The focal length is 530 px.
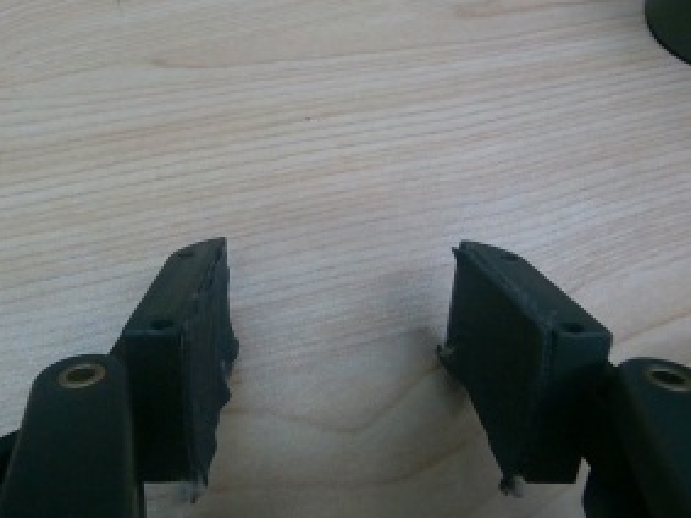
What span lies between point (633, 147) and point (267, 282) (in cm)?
10.2

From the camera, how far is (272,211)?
0.124 meters

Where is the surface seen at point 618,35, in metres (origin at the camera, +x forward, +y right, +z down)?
(0.168, 0.081, -0.067)

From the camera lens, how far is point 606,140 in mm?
146

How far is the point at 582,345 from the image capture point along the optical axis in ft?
0.230

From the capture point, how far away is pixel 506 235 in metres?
0.127

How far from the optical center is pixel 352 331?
111 mm

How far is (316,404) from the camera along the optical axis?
10.3 centimetres

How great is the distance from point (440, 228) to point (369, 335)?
32 mm

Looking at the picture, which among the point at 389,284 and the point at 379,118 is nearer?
the point at 389,284

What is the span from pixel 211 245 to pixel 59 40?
0.099 m

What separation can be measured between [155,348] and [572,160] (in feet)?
0.383

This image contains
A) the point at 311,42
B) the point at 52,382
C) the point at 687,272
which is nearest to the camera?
the point at 52,382

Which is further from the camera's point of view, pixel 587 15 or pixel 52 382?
pixel 587 15

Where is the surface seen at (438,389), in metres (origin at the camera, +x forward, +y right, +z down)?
(0.107, 0.018, 0.026)

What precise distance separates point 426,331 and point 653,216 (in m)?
0.066

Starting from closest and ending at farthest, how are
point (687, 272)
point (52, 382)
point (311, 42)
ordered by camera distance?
point (52, 382) → point (687, 272) → point (311, 42)

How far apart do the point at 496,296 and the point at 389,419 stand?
0.036 meters

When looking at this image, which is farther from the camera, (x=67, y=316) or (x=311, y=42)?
(x=311, y=42)

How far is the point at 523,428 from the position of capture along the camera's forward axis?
0.075m

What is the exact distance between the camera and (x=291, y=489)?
0.310ft

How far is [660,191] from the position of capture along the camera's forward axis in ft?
0.456

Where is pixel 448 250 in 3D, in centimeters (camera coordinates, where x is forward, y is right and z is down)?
(12.4, 2.3, -0.2)
